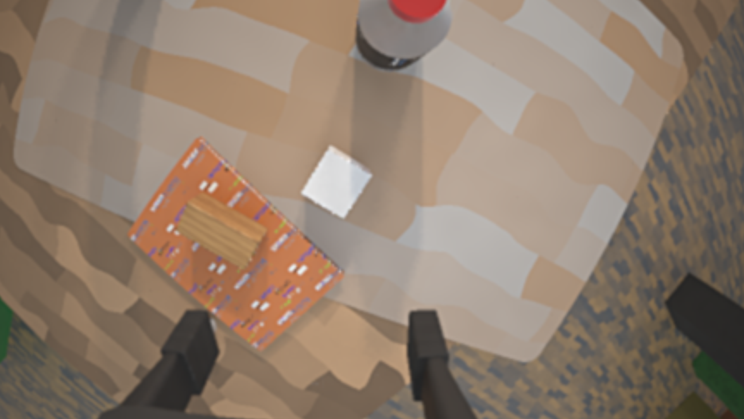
In the wrist view, the vertical jog that puts the tool tip in line with the block at 336,181 is 0.1 centimetres up.
Looking down the gripper's axis, the fingertips are behind the block at 336,181 by 19.0 centimetres.
In the end effector's own frame, reaching the bottle takes a move of 3.8 centimetres right, 11.0 centimetres up and 12.1 centimetres forward.
The horizontal offset in the image from the tool tip to the book is 12.9 centimetres left.
Weighing the point at 316,406 against the block at 221,230, the one closer to the hand is the block at 221,230.
Relative to the jaws, the side-to-side position of the point at 247,192 is 8.4 centimetres left.
